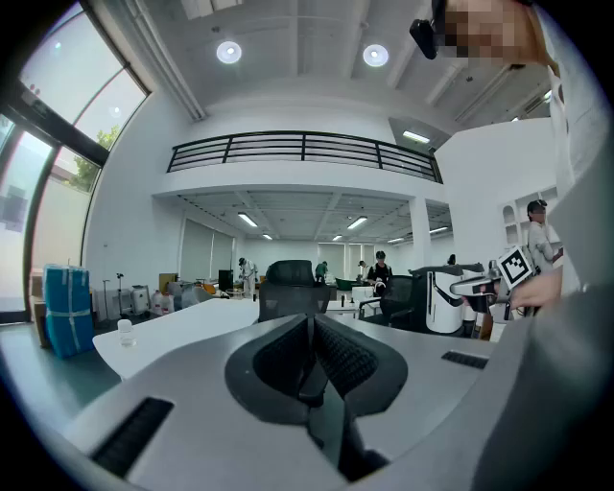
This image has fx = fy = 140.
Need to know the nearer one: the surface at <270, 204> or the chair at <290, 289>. the chair at <290, 289>
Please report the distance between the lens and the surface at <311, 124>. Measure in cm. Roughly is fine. 258 centimeters
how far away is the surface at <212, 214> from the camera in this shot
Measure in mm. 4245 millimeters
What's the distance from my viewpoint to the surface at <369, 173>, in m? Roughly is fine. 2.22 meters
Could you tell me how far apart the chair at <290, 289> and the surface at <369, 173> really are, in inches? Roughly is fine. 91 inches
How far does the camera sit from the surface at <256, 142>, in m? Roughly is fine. 2.41 meters
